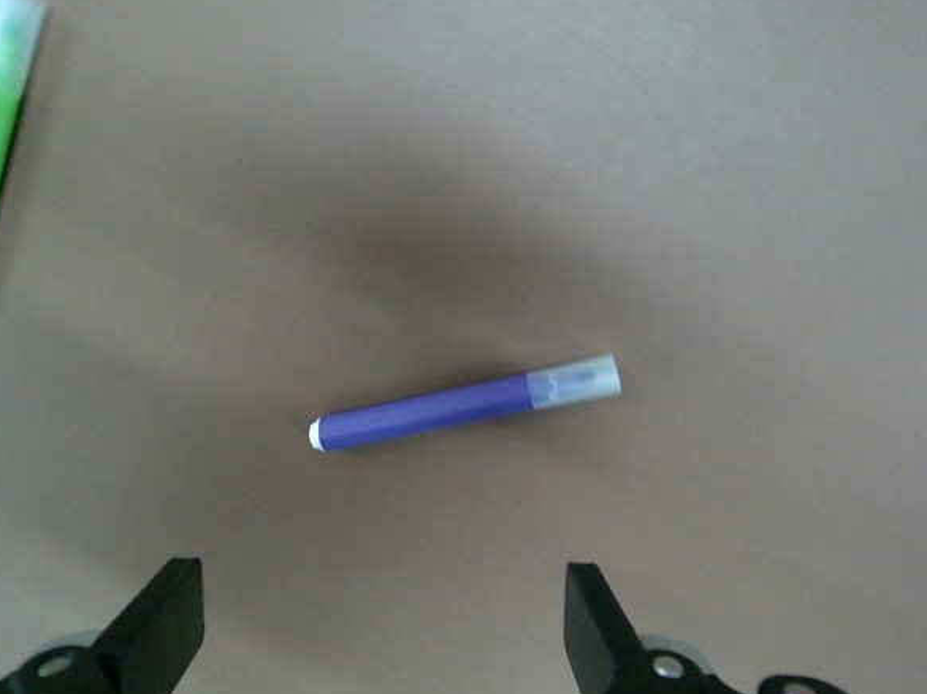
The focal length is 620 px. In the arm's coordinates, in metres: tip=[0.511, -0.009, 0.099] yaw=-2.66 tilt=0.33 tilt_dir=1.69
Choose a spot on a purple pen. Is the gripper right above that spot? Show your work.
Purple pen: pixel (590, 379)
Spot straight below the gripper: (428, 398)
Gap right in the picture ≈ 0.065 m
Gap up in the picture ≈ 0.010 m
Picture right, in the arm's axes = (cos(yaw), sin(yaw)) = (cos(-2.66), sin(-2.66)) = (-0.886, -0.463)
Picture up, in the arm's axes = (-sin(yaw), cos(yaw)) = (0.463, -0.886)
Move = gap right × picture right + gap up × picture up = 0.065 × (-0.886, -0.463) + 0.010 × (0.463, -0.886) = (-0.053, -0.039) m
Goal = tip + move = (0.511, -0.009) + (-0.053, -0.039) = (0.458, -0.048) m
Distance to move = √((-0.053)² + (-0.039)²) = 0.066 m
Lined up (within 0.02 m)? 0.066 ≥ 0.02, so no
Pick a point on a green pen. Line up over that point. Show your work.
Green pen: pixel (13, 19)
Spot straight below the gripper: (428, 398)
Gap right in the picture ≈ -0.150 m
Gap up in the picture ≈ 0.146 m
Picture right, in the arm's axes = (cos(yaw), sin(yaw)) = (cos(-2.66), sin(-2.66)) = (-0.886, -0.463)
Picture up, in the arm's axes = (-sin(yaw), cos(yaw)) = (0.463, -0.886)
Move = gap right × picture right + gap up × picture up = -0.150 × (-0.886, -0.463) + 0.146 × (0.463, -0.886) = (0.200, -0.060) m
Goal = tip + move = (0.511, -0.009) + (0.200, -0.060) = (0.711, -0.069) m
Distance to move = √(0.200² + (-0.060)²) = 0.209 m
Lined up before the move (within 0.02 m)? 0.209 ≥ 0.02, so no
